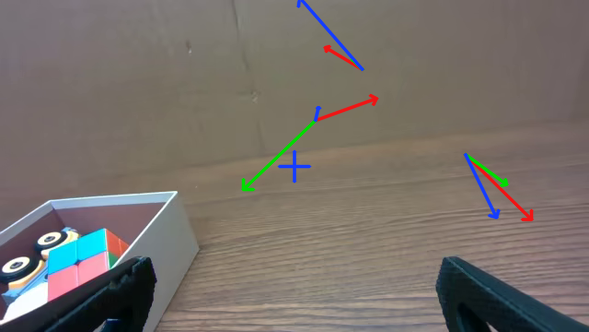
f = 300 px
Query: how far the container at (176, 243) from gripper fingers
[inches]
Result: 11.5in.
